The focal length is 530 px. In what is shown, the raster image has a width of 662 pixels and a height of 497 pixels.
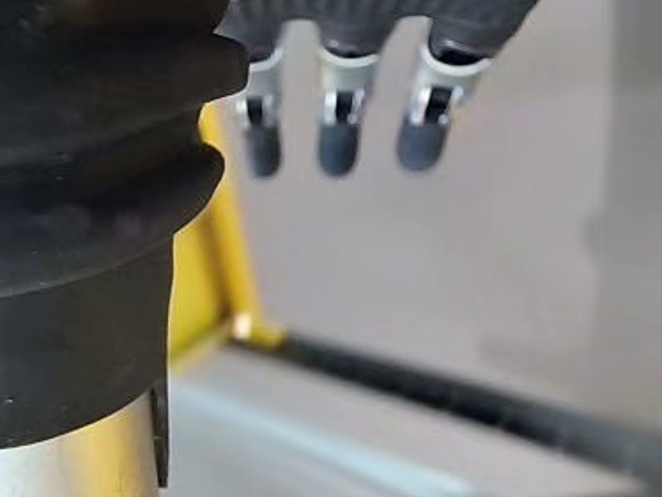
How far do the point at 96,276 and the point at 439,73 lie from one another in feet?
0.366

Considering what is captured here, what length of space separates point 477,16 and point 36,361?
0.299ft

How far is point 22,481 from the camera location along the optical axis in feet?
0.246

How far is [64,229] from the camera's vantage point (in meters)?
0.054

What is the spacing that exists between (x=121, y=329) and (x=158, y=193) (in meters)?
0.021

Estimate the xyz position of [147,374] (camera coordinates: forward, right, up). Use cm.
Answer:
(7.8, -2.7, -1.9)

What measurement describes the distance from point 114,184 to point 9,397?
3.4cm

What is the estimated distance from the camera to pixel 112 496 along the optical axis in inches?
3.18

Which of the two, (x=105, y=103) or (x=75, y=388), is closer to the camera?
(x=105, y=103)

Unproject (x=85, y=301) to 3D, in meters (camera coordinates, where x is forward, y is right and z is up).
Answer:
(0.064, -0.031, -0.007)

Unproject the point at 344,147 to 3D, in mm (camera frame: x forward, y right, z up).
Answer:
(183, 4, 35)

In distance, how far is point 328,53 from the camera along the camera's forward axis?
13.3cm

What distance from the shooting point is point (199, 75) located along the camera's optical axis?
2.35 inches

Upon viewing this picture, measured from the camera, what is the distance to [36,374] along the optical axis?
6.7 centimetres

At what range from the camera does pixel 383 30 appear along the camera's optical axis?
0.107m

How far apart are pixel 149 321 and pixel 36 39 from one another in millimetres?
41

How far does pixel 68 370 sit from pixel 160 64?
0.138 feet

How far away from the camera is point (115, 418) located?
2.99 inches

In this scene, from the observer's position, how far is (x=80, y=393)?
7.1 centimetres
